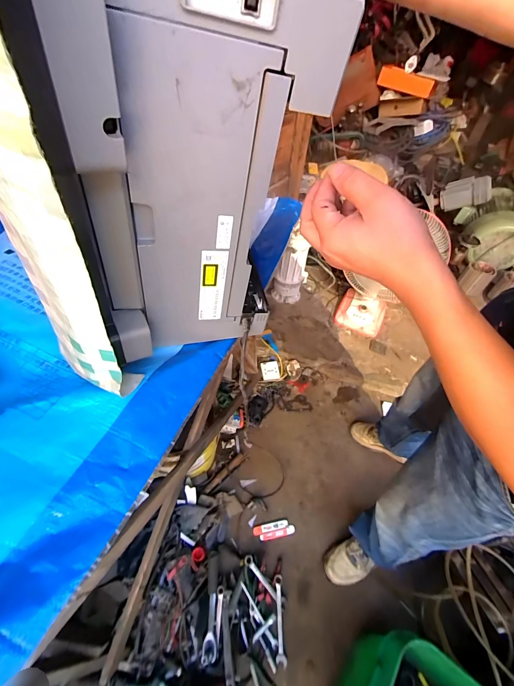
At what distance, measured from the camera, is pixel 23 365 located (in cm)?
39.9

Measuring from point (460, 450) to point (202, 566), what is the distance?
31.97 inches

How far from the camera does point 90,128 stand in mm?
197

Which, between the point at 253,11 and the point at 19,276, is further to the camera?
the point at 19,276

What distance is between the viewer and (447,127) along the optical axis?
2.035 m

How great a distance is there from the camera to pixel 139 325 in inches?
14.32

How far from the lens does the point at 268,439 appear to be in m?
1.187

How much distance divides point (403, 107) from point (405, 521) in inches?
101.72

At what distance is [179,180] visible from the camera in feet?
0.883

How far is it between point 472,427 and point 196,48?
36.5 centimetres

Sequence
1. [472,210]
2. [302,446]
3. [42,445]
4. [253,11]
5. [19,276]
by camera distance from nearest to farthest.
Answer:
1. [253,11]
2. [42,445]
3. [19,276]
4. [302,446]
5. [472,210]

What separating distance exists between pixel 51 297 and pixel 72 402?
150 mm

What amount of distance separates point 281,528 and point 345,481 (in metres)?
0.314

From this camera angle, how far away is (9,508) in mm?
278

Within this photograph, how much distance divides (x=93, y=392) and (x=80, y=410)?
2.5 cm

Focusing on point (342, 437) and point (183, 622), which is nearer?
point (183, 622)

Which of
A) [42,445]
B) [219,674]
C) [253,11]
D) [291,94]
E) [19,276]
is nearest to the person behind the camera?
[253,11]

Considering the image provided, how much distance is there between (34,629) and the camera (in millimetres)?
236

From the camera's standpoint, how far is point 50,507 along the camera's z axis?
29.0cm

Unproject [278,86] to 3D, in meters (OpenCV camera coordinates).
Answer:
(0.017, -0.201, 0.231)

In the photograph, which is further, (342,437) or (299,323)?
(299,323)

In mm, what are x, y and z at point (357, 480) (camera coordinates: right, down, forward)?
(383, 523, 1124)

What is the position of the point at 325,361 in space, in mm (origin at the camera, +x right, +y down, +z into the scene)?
(322, 86, 1388)
